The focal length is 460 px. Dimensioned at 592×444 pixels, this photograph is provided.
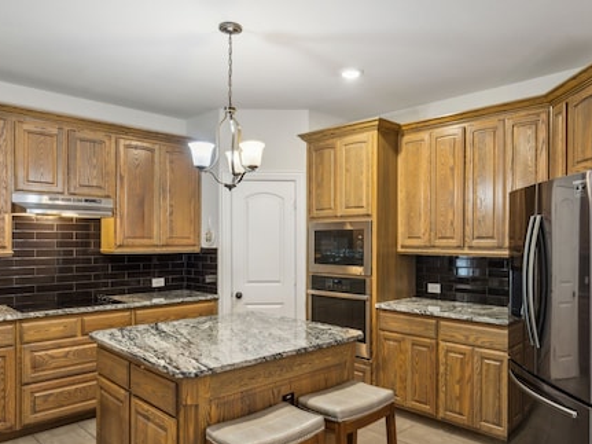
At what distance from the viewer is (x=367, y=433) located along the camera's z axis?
340cm

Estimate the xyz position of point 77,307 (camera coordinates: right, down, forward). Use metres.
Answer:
(-1.72, 0.68, 3.81)

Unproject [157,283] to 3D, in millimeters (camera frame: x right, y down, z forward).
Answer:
(-1409, 640, 4858)

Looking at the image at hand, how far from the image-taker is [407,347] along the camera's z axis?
11.8ft

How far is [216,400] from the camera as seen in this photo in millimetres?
2037

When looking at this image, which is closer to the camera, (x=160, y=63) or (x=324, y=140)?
(x=160, y=63)

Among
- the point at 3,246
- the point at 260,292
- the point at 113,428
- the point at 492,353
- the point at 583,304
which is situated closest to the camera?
the point at 583,304

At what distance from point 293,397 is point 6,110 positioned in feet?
10.2

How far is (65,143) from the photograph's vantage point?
13.2 ft

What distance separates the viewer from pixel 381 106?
4.41 meters

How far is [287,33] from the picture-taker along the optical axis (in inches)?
115

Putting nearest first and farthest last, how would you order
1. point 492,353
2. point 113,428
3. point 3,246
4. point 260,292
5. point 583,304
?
point 583,304 < point 113,428 < point 492,353 < point 3,246 < point 260,292

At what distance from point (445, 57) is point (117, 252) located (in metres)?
3.19

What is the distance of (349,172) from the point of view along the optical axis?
13.3ft

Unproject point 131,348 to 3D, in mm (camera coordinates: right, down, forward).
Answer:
(-770, 597, 2228)

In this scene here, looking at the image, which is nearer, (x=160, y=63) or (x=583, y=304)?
(x=583, y=304)

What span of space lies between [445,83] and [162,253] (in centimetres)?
308

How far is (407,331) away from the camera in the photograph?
11.8 ft

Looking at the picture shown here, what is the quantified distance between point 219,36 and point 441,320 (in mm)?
2497

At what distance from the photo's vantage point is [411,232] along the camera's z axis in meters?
3.96

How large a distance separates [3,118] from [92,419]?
8.01 ft

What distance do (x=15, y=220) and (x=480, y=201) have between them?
3807 millimetres

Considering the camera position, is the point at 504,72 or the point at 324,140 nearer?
the point at 504,72
